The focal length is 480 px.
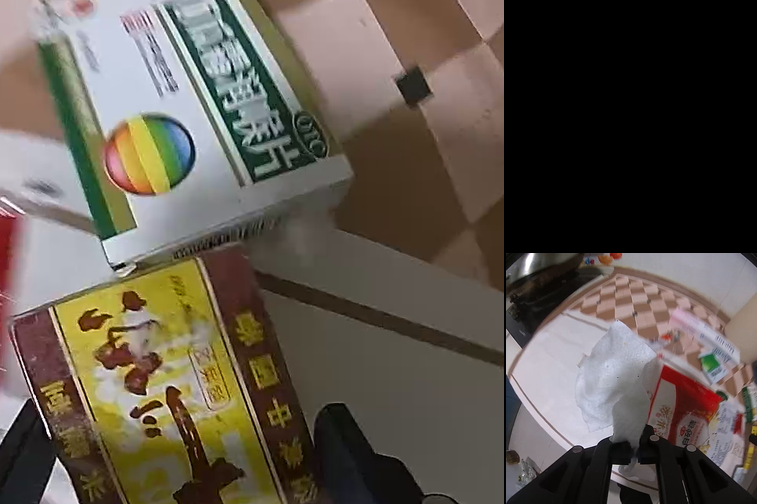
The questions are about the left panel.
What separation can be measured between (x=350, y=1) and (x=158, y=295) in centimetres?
10.9

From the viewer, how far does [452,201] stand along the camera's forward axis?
0.127 m

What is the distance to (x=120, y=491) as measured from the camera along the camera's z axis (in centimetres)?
8.4

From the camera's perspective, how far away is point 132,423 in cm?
8.7

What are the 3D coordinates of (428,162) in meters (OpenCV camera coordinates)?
(0.050, -0.025, 0.128)

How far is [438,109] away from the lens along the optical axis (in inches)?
5.16

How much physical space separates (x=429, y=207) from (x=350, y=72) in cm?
4.4

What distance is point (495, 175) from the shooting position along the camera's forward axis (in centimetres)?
13.0

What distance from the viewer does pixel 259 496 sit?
0.090m

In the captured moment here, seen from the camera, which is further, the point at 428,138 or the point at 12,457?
the point at 428,138

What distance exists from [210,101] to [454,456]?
0.110 m

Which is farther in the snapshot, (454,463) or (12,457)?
(454,463)

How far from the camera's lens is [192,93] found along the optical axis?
11.9 centimetres

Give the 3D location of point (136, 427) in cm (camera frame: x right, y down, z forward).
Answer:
(-2.2, 3.4, 8.7)

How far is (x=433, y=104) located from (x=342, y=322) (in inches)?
2.72

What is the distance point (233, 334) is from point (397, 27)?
107mm

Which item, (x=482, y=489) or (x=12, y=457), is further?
(x=482, y=489)

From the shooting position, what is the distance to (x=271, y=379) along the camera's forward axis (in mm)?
95

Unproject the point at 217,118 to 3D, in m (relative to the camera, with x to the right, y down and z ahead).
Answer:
(-0.008, -0.034, 0.119)

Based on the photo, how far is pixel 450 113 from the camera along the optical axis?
131mm

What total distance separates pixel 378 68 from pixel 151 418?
0.366 ft
